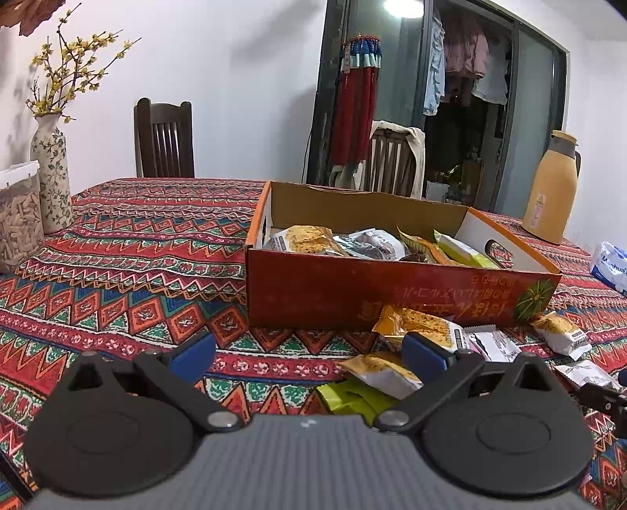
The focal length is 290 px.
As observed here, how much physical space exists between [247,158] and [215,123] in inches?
14.22

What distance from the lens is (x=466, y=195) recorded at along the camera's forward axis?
11.529 feet

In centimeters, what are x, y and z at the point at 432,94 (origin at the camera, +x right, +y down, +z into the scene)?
(108.2, -146.6, 210.8)

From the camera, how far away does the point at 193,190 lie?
57.5 cm

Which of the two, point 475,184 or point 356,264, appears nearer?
point 356,264

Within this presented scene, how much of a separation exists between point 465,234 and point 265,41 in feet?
5.959

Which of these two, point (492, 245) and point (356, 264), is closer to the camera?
point (356, 264)

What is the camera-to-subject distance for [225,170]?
1826 mm

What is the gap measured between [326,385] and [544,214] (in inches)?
30.16

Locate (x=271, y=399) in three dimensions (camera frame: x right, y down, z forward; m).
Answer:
(-0.024, 0.086, 0.168)

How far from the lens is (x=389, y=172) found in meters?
1.632

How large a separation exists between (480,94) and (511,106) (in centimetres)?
69.7

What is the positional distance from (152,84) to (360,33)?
161.9 cm

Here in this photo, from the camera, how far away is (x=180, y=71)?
2.929ft

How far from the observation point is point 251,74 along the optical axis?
1577 millimetres

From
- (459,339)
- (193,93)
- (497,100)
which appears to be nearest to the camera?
(459,339)

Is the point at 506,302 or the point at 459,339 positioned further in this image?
the point at 506,302

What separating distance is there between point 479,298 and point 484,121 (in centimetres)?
412.2

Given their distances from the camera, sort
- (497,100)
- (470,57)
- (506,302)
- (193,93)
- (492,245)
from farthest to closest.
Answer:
(497,100), (470,57), (193,93), (492,245), (506,302)

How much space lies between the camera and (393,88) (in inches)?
70.26

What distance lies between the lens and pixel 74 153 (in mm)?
458

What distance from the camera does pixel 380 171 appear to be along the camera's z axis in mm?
1623

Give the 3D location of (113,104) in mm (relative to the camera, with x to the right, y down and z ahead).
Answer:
(-512, -409, 554)
